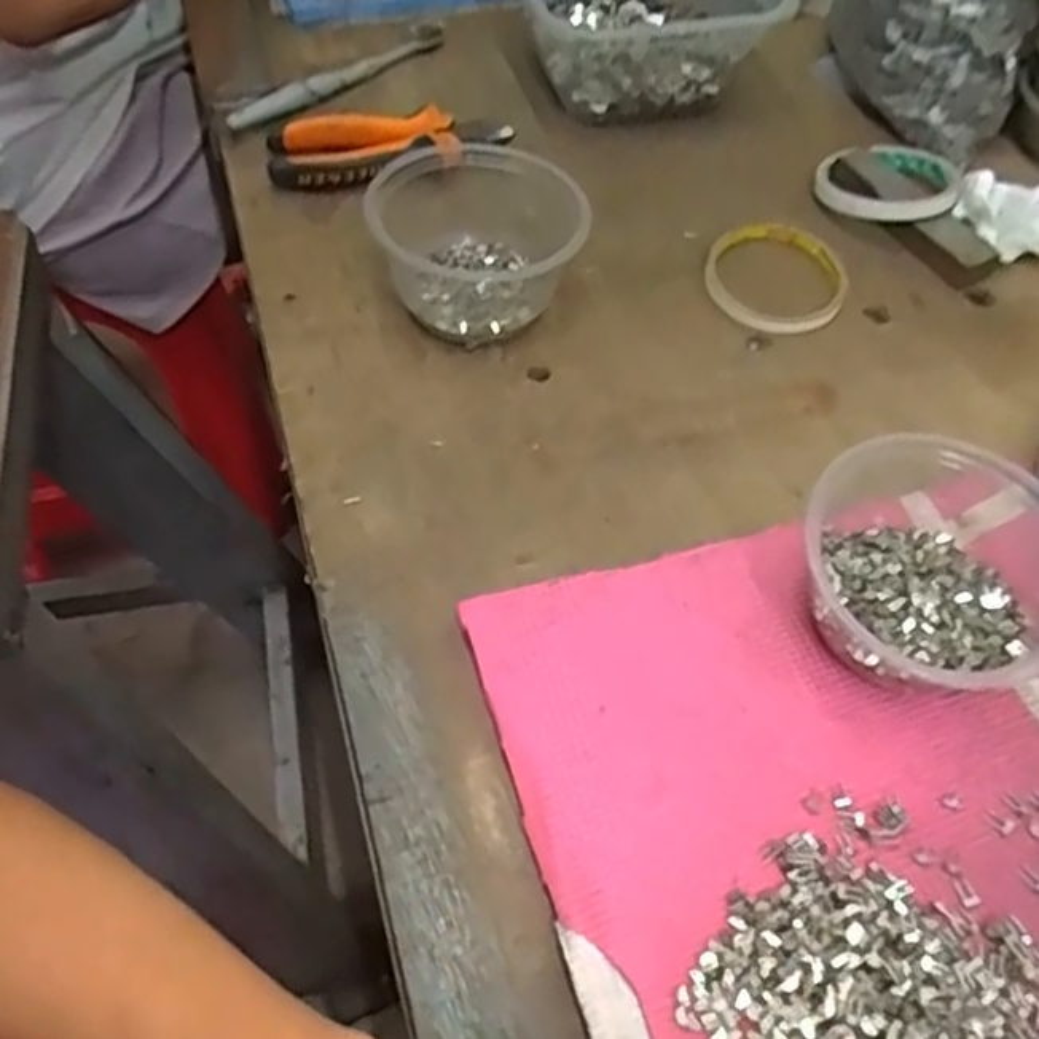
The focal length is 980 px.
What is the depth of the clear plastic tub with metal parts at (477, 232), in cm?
54.0
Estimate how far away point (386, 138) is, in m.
0.604
